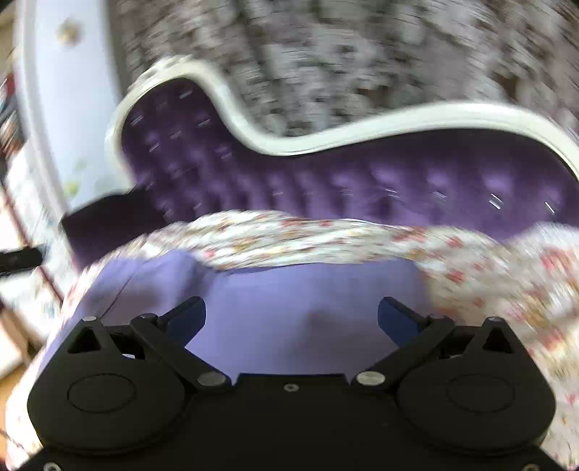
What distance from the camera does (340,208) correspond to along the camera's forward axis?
0.528 meters

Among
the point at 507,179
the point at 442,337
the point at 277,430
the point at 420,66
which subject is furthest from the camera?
the point at 420,66

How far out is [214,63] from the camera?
64.2 cm

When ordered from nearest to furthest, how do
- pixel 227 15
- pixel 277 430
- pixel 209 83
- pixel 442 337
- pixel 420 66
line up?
pixel 277 430 < pixel 442 337 < pixel 420 66 < pixel 227 15 < pixel 209 83

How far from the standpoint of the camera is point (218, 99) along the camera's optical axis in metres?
0.658

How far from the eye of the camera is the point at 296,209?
61.3 centimetres

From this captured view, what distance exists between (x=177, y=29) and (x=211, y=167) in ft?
1.660

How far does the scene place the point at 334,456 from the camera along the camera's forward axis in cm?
3.5

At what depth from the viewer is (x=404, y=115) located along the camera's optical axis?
1.324 feet

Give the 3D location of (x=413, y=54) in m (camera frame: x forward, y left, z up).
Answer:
(0.360, -0.212, 0.324)

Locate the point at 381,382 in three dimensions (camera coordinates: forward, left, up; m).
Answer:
(0.054, -0.021, -0.034)

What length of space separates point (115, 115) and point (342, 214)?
0.814 metres

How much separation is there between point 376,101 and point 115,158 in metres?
0.806

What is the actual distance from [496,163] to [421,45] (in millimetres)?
230

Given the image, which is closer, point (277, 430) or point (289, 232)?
point (277, 430)

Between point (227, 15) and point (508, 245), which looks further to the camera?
point (227, 15)

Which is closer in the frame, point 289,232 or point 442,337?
point 442,337

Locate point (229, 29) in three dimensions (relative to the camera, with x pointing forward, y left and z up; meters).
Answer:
(0.500, 0.154, 0.506)

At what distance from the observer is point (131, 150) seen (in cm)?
73.3

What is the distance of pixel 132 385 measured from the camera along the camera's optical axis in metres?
0.047

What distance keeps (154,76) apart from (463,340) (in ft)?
3.230

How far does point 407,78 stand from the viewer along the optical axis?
397mm

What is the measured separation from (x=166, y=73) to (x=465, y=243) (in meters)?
0.916
